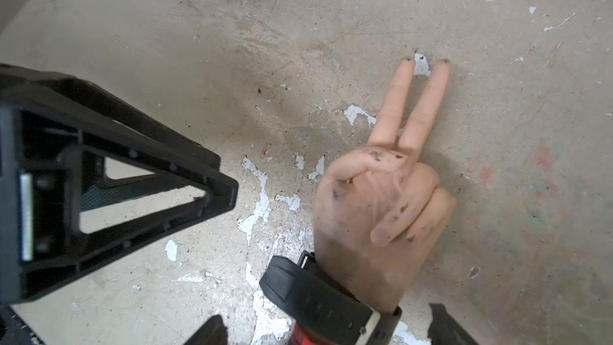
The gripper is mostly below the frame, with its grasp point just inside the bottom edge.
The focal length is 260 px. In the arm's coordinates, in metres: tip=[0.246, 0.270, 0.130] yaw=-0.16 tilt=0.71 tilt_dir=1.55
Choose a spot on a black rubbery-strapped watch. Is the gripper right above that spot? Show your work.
Black rubbery-strapped watch: at (299, 287)
Where the gripper would land: (339, 305)
Offset right in the picture ≈ -0.022 m
Offset up in the picture ≈ 0.009 m
Picture right, in the arm's axes = (cos(yaw), sin(yaw)) = (cos(-0.16), sin(-0.16)) = (0.987, -0.159)
Picture up, in the arm's axes = (-sin(yaw), cos(yaw)) = (0.159, 0.987)
Move = offset right · picture right + offset up · picture up = -0.022 · (0.987, -0.159) + 0.009 · (0.159, 0.987) = (-0.020, 0.012) m
New position = tip + move = (0.246, 0.270) + (-0.020, 0.012) = (0.226, 0.282) m
Length of the move = √((-0.020)² + 0.012²) = 0.023 m
Lined up (within 0.02 m)? 0.023 ≥ 0.02, so no
